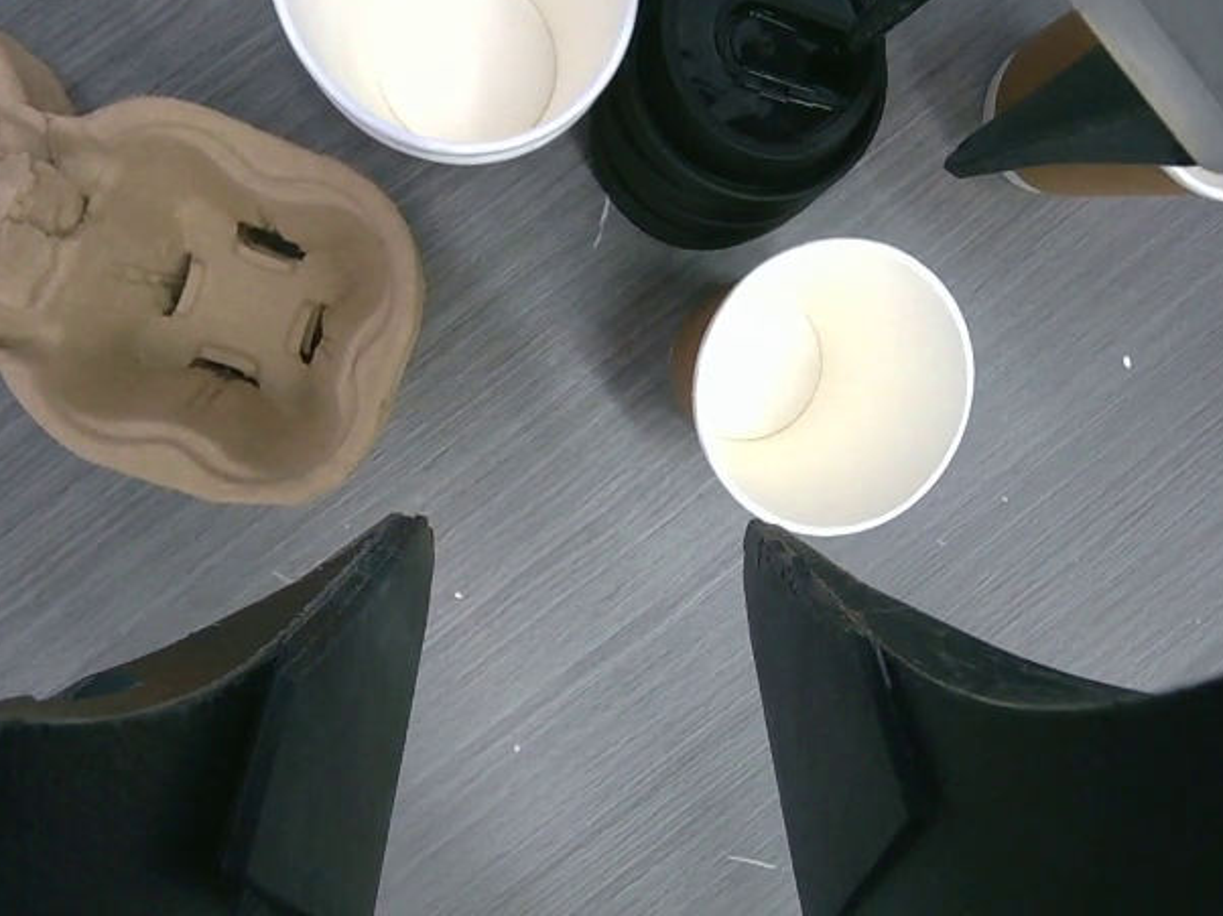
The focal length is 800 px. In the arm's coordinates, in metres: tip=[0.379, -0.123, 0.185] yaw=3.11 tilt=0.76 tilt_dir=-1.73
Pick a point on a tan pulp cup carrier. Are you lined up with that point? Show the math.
Tan pulp cup carrier: pixel (191, 295)
Spot straight below the gripper: (535, 424)
Error right in the image ≈ -0.113 m
Error up in the image ≈ 0.047 m
Image right, in the arm's axes = (cos(yaw), sin(yaw)) = (cos(3.11), sin(3.11)) = (-1.000, 0.032)
Image up, in the arm's axes = (-sin(yaw), cos(yaw)) = (-0.032, -1.000)
Move = error right × image right + error up × image up = -0.113 × (-1.000, 0.032) + 0.047 × (-0.032, -1.000) = (0.111, -0.051) m
Goal = tip + move = (0.379, -0.123) + (0.111, -0.051) = (0.490, -0.174) m
Length of the move = √(0.111² + (-0.051)²) = 0.122 m
Lined up (within 0.02 m)? 0.122 ≥ 0.02, so no
